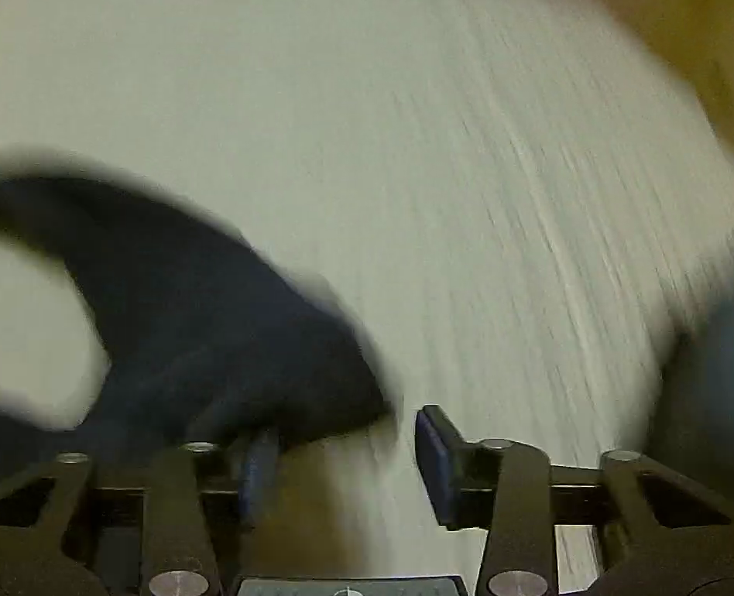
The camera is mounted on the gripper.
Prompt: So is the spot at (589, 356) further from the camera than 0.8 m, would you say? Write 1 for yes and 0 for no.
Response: 0

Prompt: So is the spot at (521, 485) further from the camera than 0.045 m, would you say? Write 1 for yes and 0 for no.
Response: 1

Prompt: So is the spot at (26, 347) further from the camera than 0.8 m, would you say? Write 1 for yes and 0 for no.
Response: 0

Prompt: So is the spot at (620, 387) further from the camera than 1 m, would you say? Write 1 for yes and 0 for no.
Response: 0

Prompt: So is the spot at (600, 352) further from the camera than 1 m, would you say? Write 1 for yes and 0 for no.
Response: 0

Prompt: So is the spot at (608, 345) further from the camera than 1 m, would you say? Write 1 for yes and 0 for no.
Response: 0

